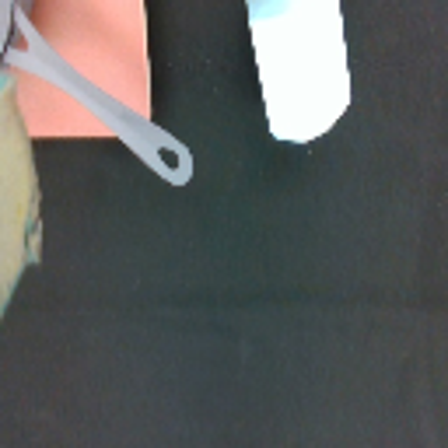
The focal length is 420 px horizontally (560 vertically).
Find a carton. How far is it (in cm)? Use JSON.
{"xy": [299, 71], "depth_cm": 25.9}
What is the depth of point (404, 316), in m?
0.38
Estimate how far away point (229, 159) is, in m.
0.34
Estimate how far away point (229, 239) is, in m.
0.36
